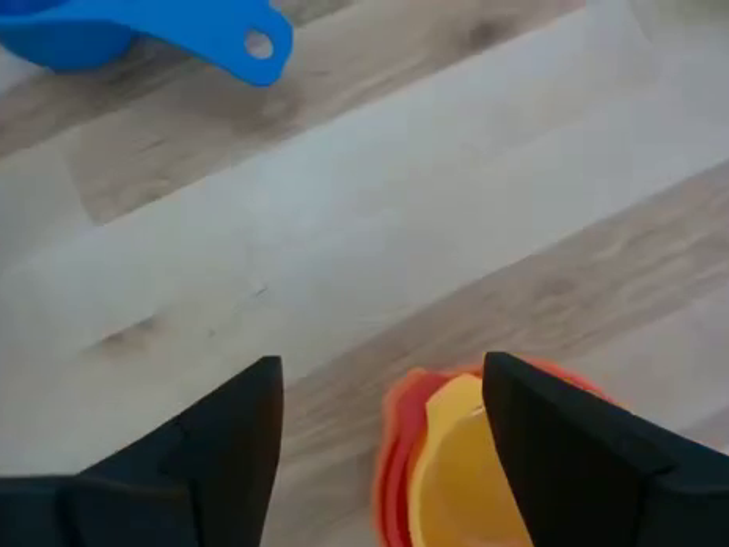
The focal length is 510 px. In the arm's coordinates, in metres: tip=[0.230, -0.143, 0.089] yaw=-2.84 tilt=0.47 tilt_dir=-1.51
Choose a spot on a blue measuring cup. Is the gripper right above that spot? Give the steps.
Blue measuring cup: at (68, 33)
Where the gripper would land: (333, 359)
Offset right in the image ~ -0.098 m
Offset up in the image ~ 0.117 m
Image right, in the arm's axes = (cos(yaw), sin(yaw)) = (cos(-2.84), sin(-2.84)) = (-0.955, -0.297)
Image up, in the arm's axes = (-sin(yaw), cos(yaw)) = (0.297, -0.955)
Move = offset right * image right + offset up * image up = -0.098 * (-0.955, -0.297) + 0.117 * (0.297, -0.955) = (0.128, -0.083) m
Target = tip + move = (0.230, -0.143) + (0.128, -0.083) = (0.358, -0.226) m
Length of the move = sqrt(0.128**2 + (-0.083)**2) = 0.153 m
Lined up (within 0.02 m)? 0.153 >= 0.02, so no
